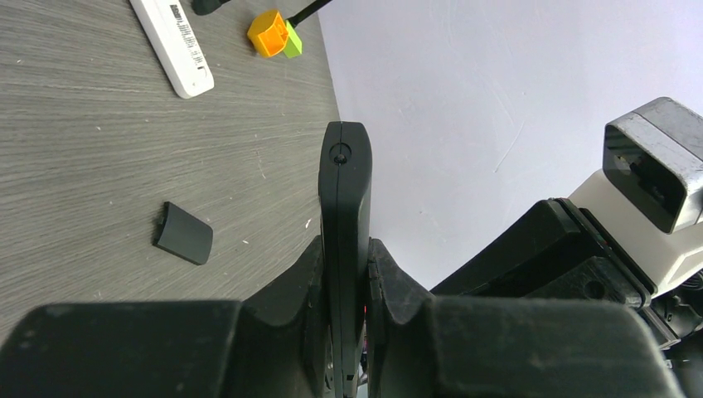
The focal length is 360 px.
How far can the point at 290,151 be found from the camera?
53.2 centimetres

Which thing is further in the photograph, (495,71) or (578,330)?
(495,71)

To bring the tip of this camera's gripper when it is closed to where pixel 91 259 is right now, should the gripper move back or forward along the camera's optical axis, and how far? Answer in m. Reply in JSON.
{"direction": "forward", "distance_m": 0.080}

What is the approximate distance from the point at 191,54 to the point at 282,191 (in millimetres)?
214

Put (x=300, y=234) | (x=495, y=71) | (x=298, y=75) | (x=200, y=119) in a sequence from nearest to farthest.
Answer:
(x=200, y=119) < (x=300, y=234) < (x=298, y=75) < (x=495, y=71)

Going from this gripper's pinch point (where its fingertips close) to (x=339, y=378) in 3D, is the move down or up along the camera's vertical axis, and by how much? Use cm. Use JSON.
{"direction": "down", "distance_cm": 4.0}

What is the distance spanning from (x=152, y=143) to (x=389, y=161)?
583 mm

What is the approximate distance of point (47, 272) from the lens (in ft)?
0.672

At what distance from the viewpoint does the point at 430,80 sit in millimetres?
760

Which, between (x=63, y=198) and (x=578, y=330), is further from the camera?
(x=63, y=198)

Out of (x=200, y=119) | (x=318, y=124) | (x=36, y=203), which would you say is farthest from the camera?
(x=318, y=124)

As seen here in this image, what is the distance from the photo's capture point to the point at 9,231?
7.52 inches

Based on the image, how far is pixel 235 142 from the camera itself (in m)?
0.401

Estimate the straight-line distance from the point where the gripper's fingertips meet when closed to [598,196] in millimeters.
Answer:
127

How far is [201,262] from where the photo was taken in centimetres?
31.6

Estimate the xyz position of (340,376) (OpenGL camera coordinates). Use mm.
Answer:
(-4, -58, -116)

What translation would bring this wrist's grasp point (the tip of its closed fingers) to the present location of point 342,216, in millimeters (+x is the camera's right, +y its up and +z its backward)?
(1, 14, 63)

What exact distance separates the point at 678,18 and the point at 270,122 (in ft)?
2.460

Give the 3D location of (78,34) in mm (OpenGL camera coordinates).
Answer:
(-189, 114, -245)

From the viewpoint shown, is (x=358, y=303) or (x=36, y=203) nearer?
(x=358, y=303)

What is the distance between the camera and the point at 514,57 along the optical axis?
2.347ft

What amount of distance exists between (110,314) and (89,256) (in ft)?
0.802

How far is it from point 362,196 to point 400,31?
0.759 meters

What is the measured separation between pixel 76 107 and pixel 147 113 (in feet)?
0.194

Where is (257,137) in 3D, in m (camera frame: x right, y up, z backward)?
(-0.118, 0.079, -0.449)

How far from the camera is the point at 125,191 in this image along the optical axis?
10.28 inches

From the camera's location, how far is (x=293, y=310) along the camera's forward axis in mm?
73
